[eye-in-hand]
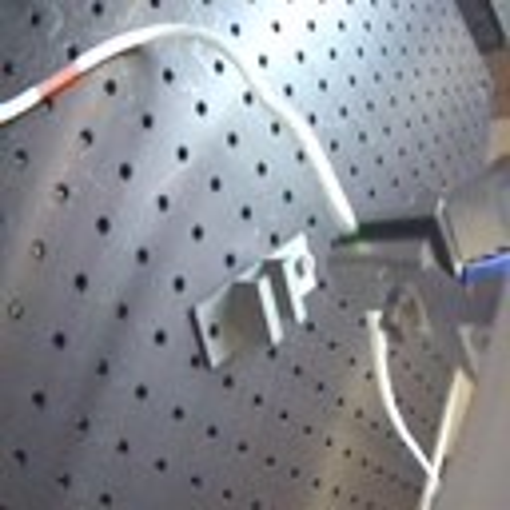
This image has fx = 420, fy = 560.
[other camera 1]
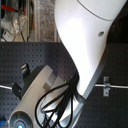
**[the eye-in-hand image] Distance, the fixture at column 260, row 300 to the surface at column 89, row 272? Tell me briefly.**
Somewhere around 9.2 cm.

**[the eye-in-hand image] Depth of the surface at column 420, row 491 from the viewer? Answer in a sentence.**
It's roughly 38.5 cm from the lens.

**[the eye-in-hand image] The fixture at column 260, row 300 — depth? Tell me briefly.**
Depth: 22.9 cm.

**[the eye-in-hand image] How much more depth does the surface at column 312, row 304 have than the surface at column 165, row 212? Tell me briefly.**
by 6.5 cm

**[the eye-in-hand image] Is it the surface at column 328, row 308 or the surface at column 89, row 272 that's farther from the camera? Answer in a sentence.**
The surface at column 328, row 308 is the more distant one.

